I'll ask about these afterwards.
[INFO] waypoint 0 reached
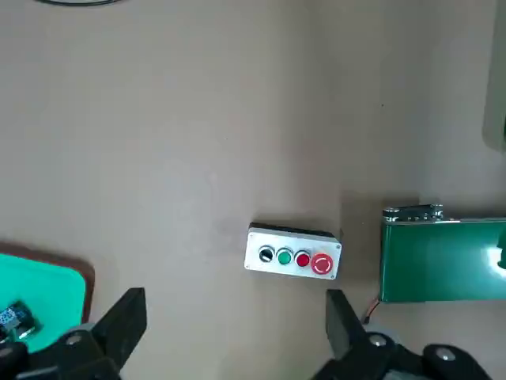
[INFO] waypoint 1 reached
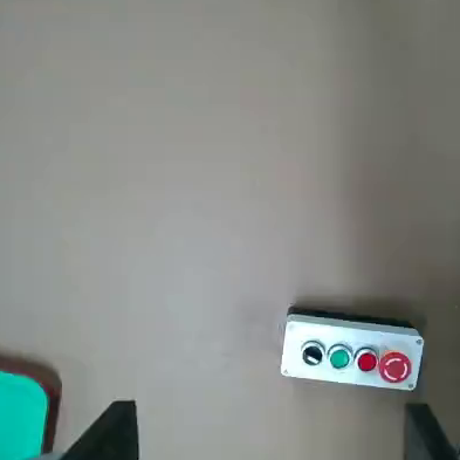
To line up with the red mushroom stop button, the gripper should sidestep right.
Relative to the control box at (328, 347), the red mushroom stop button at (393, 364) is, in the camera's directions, 77 millimetres right, 19 millimetres down and 14 millimetres back.
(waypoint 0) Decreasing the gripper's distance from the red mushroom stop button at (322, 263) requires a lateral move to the right.
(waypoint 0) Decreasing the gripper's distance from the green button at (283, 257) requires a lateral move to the right.
